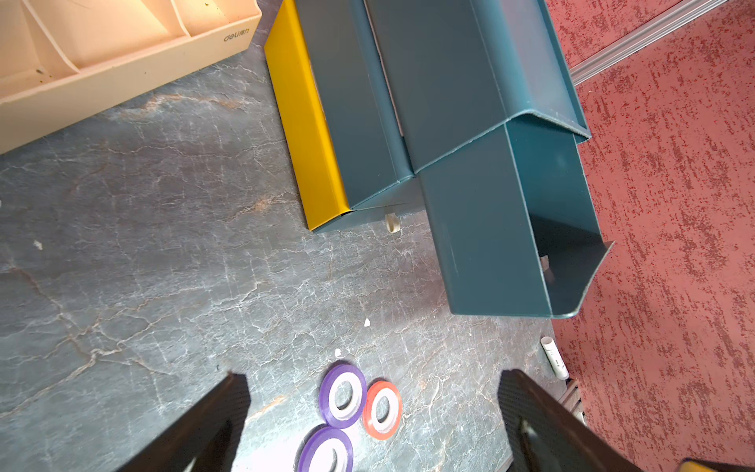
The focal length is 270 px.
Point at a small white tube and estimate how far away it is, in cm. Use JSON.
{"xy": [549, 345], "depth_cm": 59.9}
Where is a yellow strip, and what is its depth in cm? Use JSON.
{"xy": [302, 117], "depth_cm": 25.4}
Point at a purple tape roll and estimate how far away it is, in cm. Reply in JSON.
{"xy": [339, 418], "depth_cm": 25.9}
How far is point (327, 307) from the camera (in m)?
0.283
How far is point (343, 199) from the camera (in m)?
0.234
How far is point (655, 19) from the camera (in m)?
0.584
